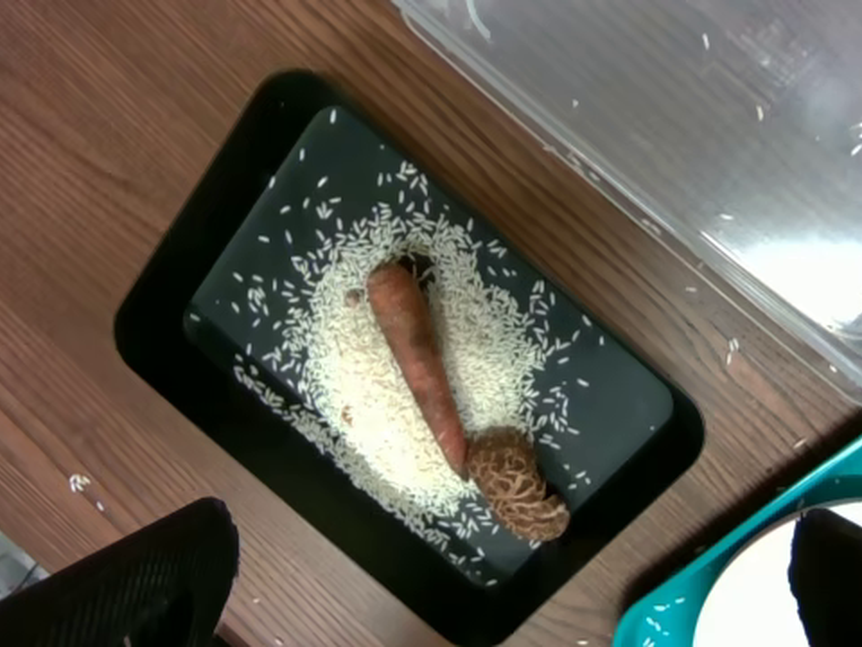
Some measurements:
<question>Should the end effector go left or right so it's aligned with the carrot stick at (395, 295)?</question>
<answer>left</answer>
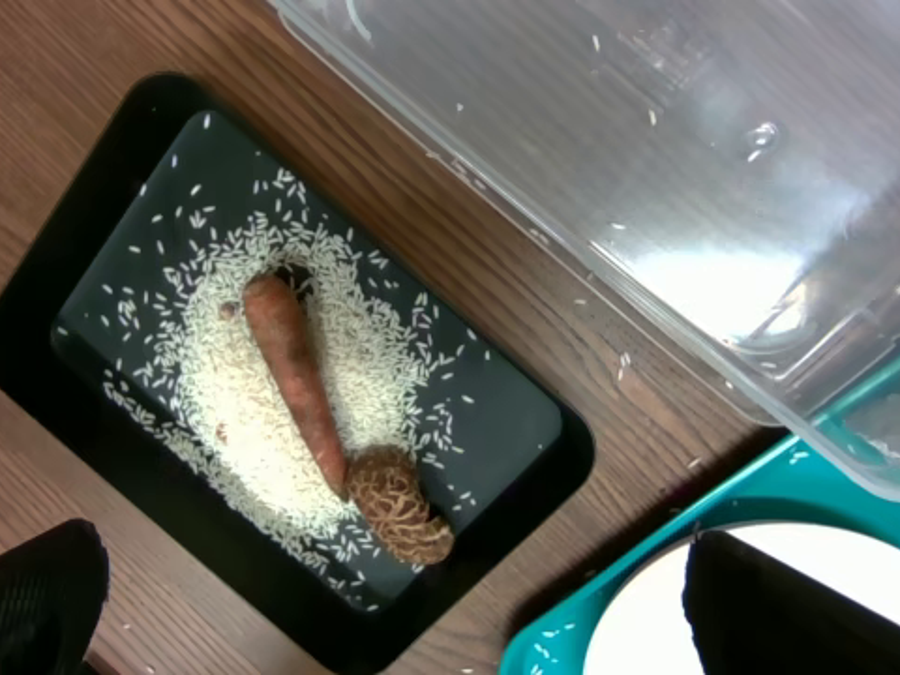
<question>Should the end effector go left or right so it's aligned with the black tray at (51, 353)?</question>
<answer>left</answer>
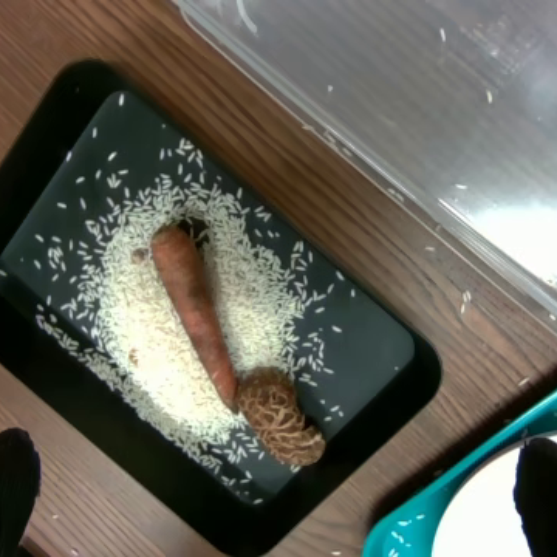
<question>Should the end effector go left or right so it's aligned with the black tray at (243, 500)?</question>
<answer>left</answer>
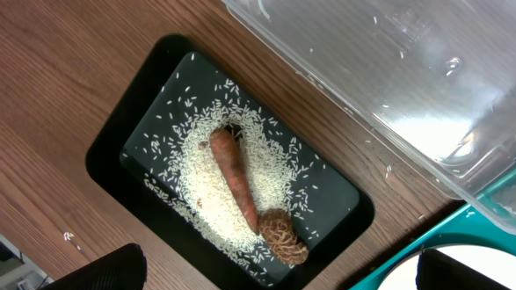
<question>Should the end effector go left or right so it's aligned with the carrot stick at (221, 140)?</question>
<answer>left</answer>
